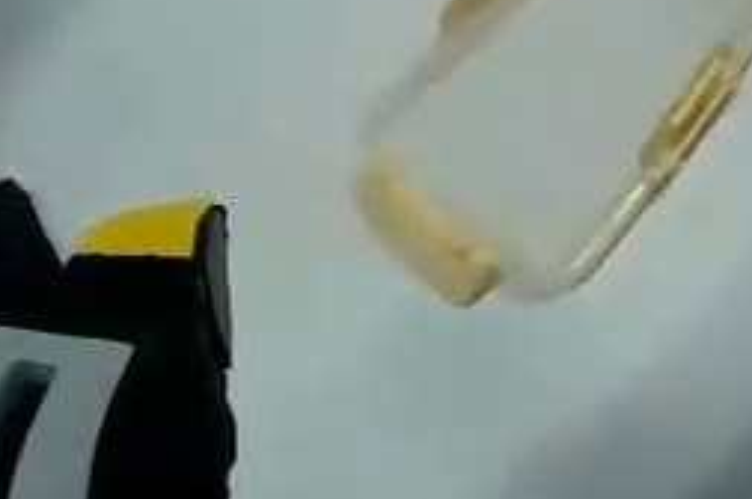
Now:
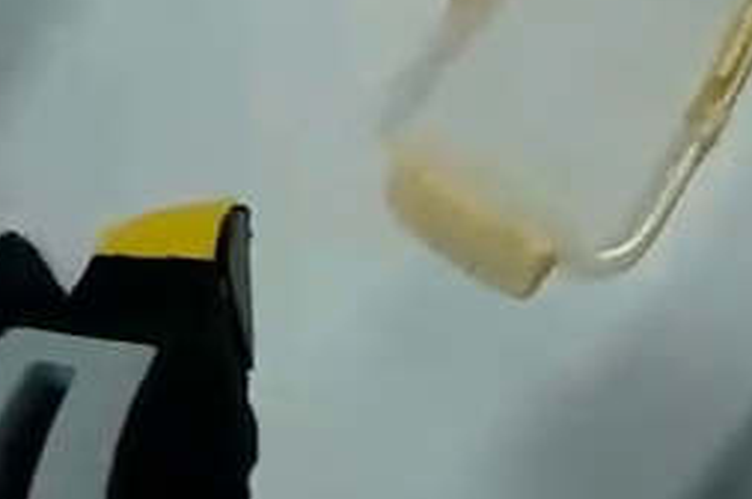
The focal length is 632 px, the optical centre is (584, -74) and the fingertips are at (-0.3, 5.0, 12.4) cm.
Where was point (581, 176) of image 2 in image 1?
[536, 202]
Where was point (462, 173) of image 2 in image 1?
[425, 186]
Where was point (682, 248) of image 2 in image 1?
[626, 280]
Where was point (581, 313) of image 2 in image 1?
[526, 331]
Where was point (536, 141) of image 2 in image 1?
[500, 165]
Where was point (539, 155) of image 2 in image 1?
[500, 179]
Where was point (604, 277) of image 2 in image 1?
[546, 299]
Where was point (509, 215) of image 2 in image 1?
[462, 228]
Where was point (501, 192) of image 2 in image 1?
[459, 207]
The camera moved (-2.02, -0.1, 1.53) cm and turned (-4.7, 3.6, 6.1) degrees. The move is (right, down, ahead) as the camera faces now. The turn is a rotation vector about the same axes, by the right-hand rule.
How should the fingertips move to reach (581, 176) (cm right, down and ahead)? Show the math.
Same point in image 1: (536, 202)
Lens distortion: large, but it mostly cancels out here
With the camera's turn undone = (536, 202) rotated by (4.7, -3.6, -6.1) degrees = (524, 149)
Disparity in x = 524 - 581 = -57 px
Pixels from centre = 524 - 584 = -60 px
Depth = (focal length · move right - pixels from centre · move ahead) / disparity = (632 · (-2.02) - (-60) · 1.53) / (-57) = (-1276.64 - (-91.8)) / (-57) = -1184.84 / (-57) = 20.8 cm
Right of the camera ≈ -0.1 cm
Down from the camera ≈ 8.8 cm
From the fingertips = (right, down, depth) - fingertips = (-0.1, 8.8, 20.8) - (-0.3, 5.0, 12.4) = (0.2, 3.8, 8.4) cm
Would closing now pinch that exact spot? no
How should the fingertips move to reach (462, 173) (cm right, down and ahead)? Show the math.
Same point in image 1: (425, 186)
Lens distortion: large, but it mostly cancels out here
With the camera's turn undone = (425, 186) rotated by (4.7, -3.6, -6.1) degrees = (413, 148)
Disparity in x = 413 - 462 = -49 px
Pixels from centre = 413 - 584 = -171 px
Depth = (focal length · move right - pixels from centre · move ahead) / disparity = (632 · (-2.02) - (-171) · 1.53) / (-49) = (-1276.64 - (-261.63)) / (-49) = -1015.01 / (-49) = 20.7 cm
Right of the camera ≈ -4.3 cm
Down from the camera ≈ 8.7 cm
From the fingertips = (right, down, depth) - fingertips = (-4.3, 8.7, 20.7) - (-0.3, 5.0, 12.4) = (-4.0, 3.7, 8.3) cm
Would closing now pinch that exact spot? no
